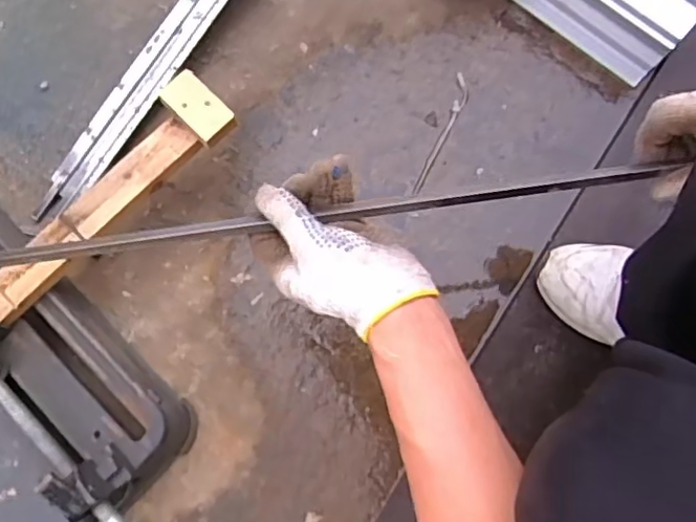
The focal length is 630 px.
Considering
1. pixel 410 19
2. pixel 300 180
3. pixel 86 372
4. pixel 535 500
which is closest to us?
pixel 535 500

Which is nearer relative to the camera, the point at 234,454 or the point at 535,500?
the point at 535,500

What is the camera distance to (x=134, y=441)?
61.7 cm

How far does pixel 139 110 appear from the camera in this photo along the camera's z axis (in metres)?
0.74

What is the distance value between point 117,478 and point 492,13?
0.70 m

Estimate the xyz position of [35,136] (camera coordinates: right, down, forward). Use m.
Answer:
(-0.395, -0.157, 0.761)

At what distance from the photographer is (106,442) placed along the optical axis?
2.015ft

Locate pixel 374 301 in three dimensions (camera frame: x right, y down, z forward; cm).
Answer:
(1.7, 2.6, 42.4)

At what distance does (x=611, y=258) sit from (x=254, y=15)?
526 mm

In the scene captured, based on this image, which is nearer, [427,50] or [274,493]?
[274,493]

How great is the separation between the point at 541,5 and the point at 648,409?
0.65 metres

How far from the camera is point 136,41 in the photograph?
0.80 metres

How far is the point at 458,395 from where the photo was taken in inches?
16.83

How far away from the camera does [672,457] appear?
28.0 cm

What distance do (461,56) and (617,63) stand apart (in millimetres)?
190

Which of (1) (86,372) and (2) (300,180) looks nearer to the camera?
(2) (300,180)

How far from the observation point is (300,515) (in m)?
0.68

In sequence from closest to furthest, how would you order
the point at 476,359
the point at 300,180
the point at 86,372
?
the point at 300,180, the point at 86,372, the point at 476,359

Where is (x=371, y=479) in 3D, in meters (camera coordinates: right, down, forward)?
(0.023, 0.231, 0.693)

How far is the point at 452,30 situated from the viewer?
804mm

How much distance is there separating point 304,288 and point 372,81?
1.402 feet

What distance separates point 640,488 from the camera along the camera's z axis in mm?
281

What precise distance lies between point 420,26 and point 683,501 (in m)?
0.67
